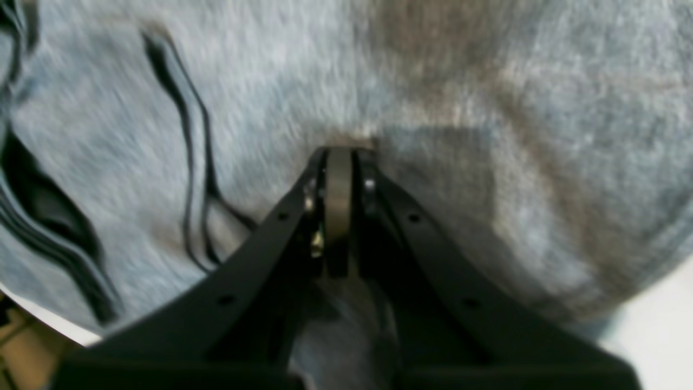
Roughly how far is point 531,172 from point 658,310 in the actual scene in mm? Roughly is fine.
75

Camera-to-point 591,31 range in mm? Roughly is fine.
86

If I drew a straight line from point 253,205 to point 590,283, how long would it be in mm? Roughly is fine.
129

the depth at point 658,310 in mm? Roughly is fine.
107

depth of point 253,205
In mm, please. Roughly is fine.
127

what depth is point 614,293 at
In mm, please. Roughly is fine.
101

